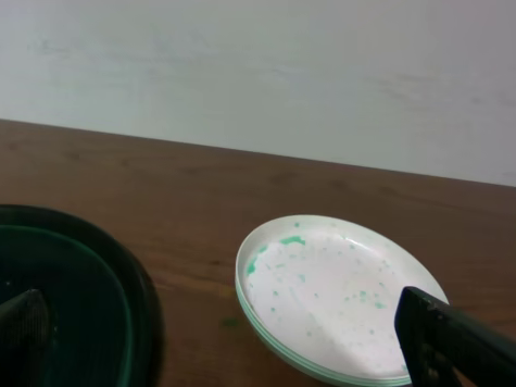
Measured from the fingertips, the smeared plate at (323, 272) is 27.7 cm away.
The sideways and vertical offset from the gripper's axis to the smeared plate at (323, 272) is 10.5 cm to the right and 14.6 cm down.
